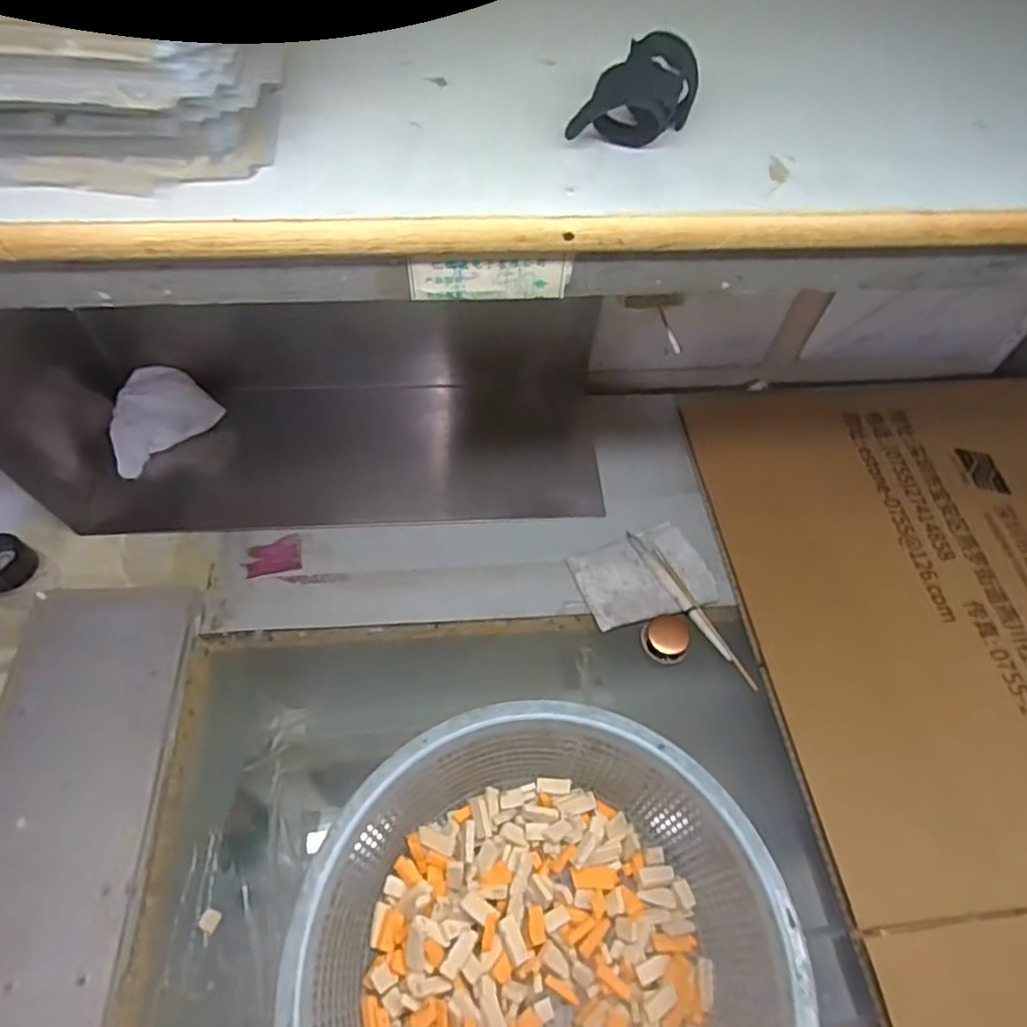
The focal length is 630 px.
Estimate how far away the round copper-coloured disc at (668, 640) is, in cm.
50.5
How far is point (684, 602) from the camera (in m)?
0.522
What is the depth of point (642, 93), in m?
0.221
